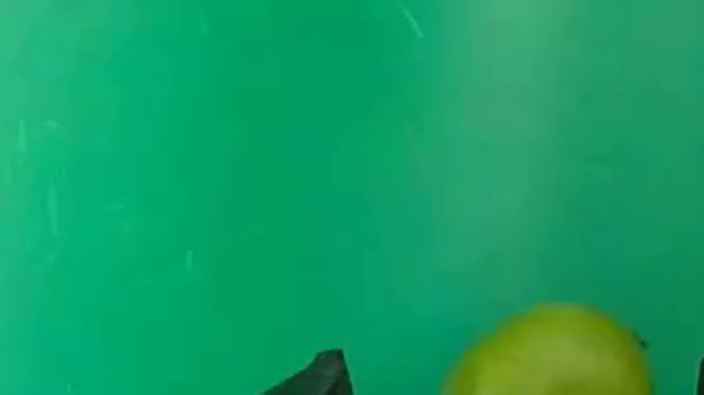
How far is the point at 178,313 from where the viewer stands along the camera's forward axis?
0.635 ft

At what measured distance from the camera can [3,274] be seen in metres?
0.205

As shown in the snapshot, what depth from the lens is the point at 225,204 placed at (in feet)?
0.656

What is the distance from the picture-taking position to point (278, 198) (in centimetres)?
19.8

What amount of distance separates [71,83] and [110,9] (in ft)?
0.086

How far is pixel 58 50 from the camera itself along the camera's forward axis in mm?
224

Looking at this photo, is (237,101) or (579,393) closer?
(579,393)

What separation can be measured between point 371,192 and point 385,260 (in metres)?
0.020

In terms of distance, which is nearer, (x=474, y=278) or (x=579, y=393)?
(x=579, y=393)

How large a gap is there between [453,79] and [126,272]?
0.109 metres

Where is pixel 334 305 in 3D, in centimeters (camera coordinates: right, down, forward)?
(-0.4, 3.0, 18.6)

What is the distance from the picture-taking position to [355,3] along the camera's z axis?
21.2 cm

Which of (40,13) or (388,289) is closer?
(388,289)

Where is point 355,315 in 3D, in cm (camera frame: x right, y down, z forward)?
(0.1, 3.3, 18.4)

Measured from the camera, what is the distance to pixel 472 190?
19.1 cm

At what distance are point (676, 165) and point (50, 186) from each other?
18.1cm

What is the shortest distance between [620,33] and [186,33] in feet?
0.431

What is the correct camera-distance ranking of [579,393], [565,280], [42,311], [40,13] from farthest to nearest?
[40,13]
[42,311]
[565,280]
[579,393]

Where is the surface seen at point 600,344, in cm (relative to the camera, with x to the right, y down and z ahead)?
(5.3, 3.1, 13.3)

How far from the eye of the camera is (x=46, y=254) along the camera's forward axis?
0.205 meters

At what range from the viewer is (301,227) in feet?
0.637

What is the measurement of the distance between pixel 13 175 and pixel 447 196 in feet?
0.415

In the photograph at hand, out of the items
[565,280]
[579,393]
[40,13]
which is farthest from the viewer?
[40,13]
